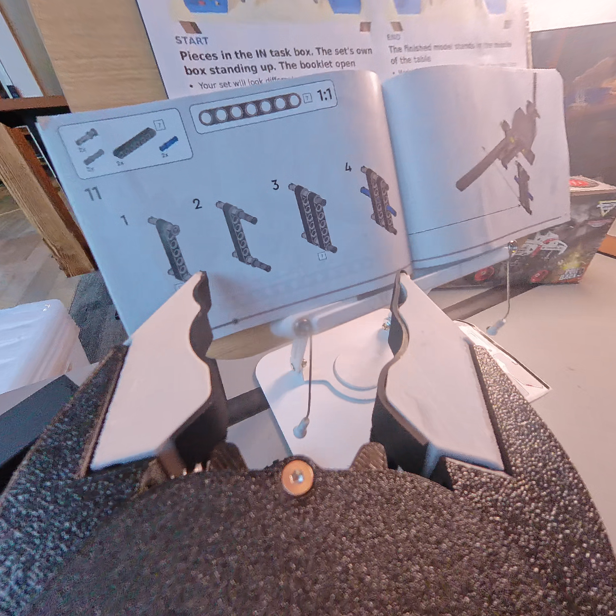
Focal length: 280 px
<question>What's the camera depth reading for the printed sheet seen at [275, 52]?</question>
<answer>154 millimeters</answer>
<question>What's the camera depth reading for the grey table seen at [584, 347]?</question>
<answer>350 millimeters</answer>
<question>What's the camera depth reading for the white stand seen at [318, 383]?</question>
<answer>330 millimeters</answer>
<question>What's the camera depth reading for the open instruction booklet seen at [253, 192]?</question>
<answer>153 millimeters</answer>
